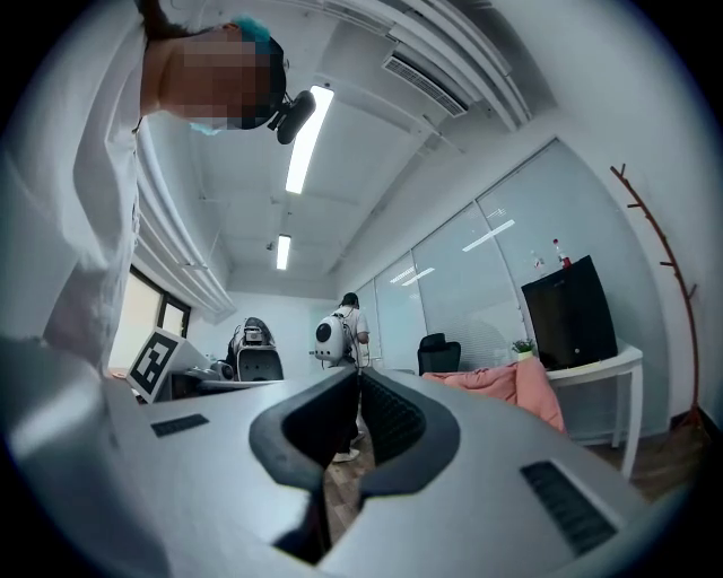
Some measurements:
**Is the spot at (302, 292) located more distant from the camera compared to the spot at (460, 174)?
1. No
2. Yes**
2. Yes

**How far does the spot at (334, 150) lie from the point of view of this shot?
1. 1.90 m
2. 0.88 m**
1. 1.90 m

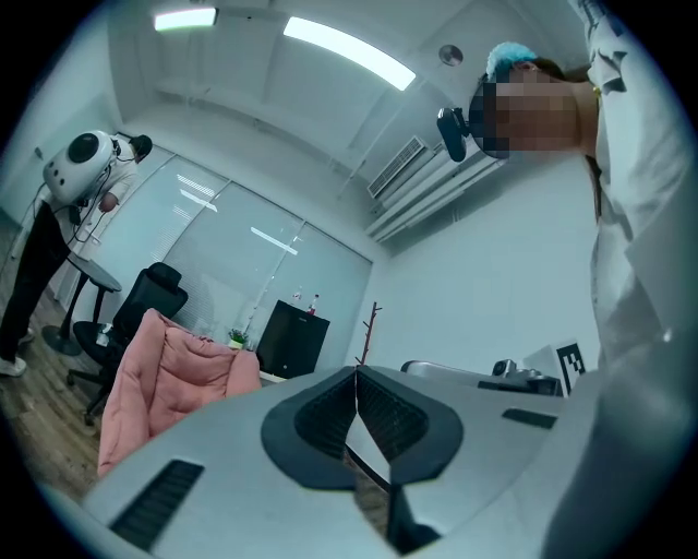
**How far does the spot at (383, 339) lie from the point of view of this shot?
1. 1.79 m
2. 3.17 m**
1. 1.79 m

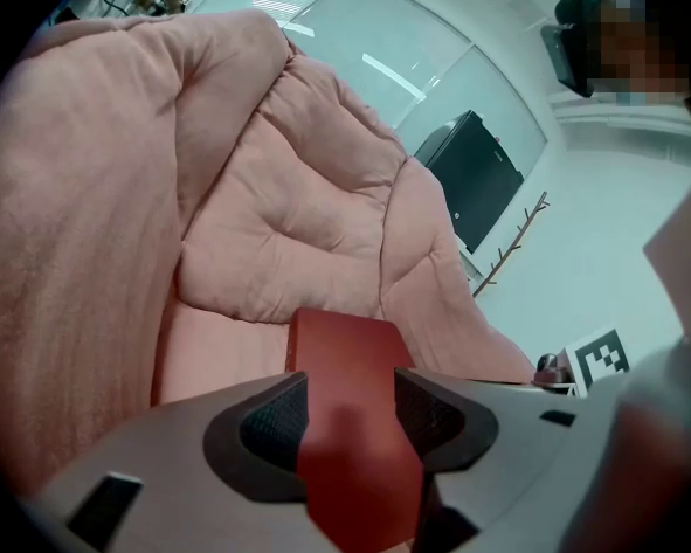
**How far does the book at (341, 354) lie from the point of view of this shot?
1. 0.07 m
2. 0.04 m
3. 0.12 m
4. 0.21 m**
4. 0.21 m

